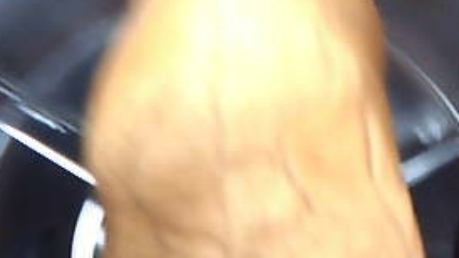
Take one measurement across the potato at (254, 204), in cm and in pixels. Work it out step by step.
Physical size ≈ 4.1 cm
Edge pixels: (105, 227), (404, 182)
Size in the image = √((404 − 105)² + (227 − 182)²) = 302 px
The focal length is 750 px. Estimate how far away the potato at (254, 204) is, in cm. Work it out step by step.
Distance = focal length × physical size / size in the image = 750 × 4.1 / 302 = 10.2 cm
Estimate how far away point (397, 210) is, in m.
0.098
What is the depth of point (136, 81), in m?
0.099
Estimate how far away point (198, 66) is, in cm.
9.6
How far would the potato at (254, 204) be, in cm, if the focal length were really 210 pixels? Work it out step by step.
Distance = focal length × physical size / size in the image = 210 × 4.1 / 302 = 2.9 cm
